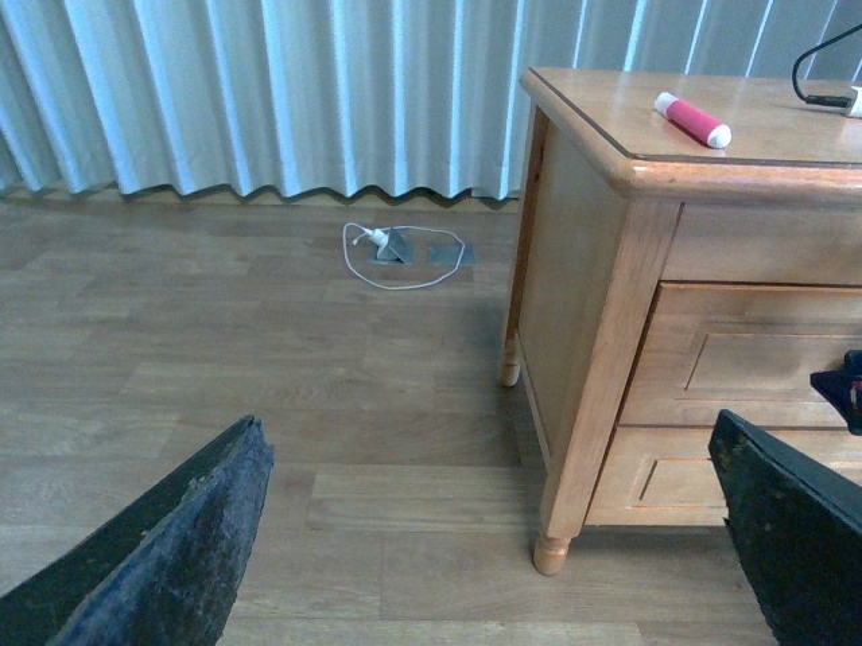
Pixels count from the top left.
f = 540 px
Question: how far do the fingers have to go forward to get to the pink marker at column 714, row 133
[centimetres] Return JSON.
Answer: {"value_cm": 29.8}

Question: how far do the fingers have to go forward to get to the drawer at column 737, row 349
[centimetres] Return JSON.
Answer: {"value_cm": 29.2}

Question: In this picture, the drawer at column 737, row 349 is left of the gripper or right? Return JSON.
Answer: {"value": "right"}

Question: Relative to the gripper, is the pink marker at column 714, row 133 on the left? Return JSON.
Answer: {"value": false}

